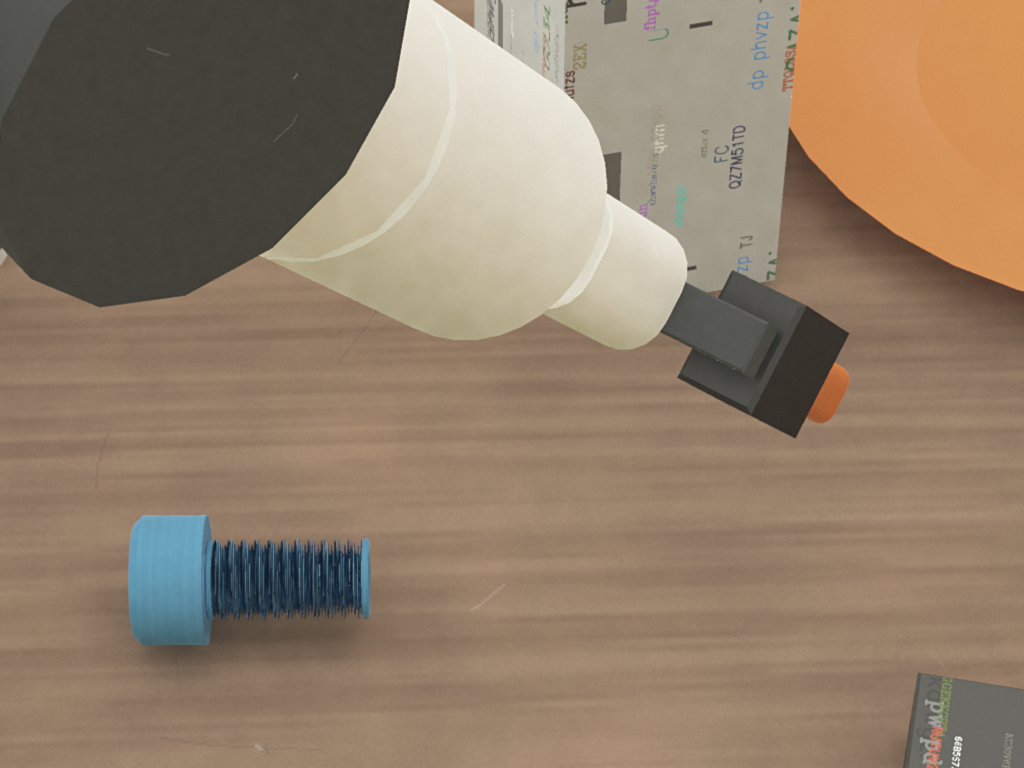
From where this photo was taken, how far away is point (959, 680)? Approximately 68.6 centimeters.
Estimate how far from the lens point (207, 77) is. Approximately 39.4 centimeters.
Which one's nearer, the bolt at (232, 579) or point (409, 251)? Point (409, 251).
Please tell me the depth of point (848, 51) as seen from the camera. Approximately 85.3 centimeters.
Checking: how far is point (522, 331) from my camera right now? Approximately 79.5 centimeters.
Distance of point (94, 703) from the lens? Approximately 71.4 centimeters.
